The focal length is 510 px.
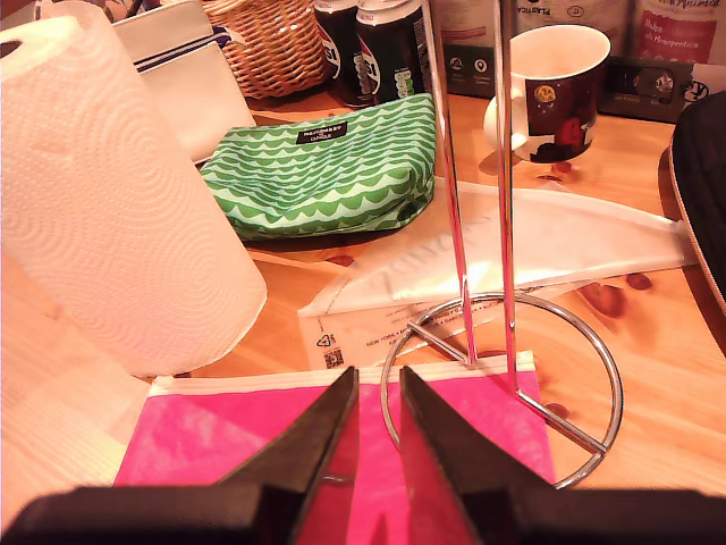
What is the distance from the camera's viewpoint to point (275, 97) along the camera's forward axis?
0.618m

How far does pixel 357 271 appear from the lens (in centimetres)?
38.8

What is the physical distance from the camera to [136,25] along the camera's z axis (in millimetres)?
470

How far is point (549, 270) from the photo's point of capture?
1.143ft

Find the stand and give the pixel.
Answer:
[503,227]

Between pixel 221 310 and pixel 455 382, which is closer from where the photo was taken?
pixel 455 382

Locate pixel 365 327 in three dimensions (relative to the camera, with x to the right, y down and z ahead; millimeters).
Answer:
(-3, 36, 355)

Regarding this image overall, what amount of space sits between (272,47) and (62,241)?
0.355m

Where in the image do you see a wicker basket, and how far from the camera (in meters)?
(268, 45), 0.541 meters

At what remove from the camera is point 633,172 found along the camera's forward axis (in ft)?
1.302

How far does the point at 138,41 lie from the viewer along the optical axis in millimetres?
477

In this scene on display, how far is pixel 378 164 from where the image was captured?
392 millimetres

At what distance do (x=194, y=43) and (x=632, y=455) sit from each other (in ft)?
1.618

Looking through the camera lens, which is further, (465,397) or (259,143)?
(259,143)

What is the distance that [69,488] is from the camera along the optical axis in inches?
12.71

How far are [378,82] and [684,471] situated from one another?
38.8 centimetres

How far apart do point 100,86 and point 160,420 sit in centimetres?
20.7

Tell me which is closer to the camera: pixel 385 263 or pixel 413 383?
pixel 413 383

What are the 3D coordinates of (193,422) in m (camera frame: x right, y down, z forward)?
(-0.115, 0.095, 0.333)
